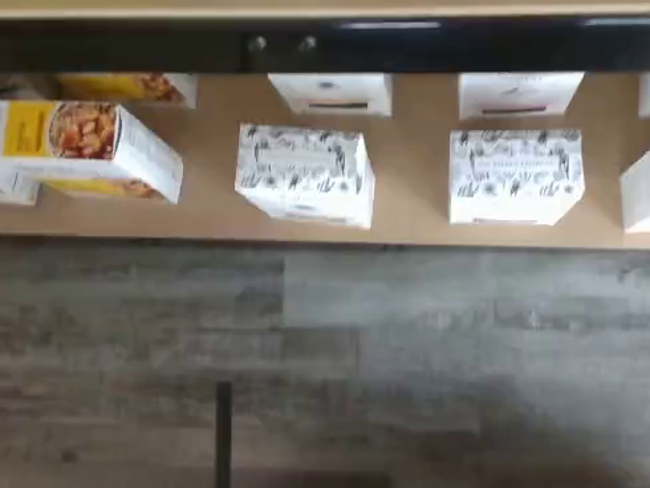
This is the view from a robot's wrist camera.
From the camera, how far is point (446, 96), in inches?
38.2

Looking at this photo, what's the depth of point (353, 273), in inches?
39.8

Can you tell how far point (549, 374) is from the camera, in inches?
37.7

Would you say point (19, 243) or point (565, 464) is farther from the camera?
point (19, 243)

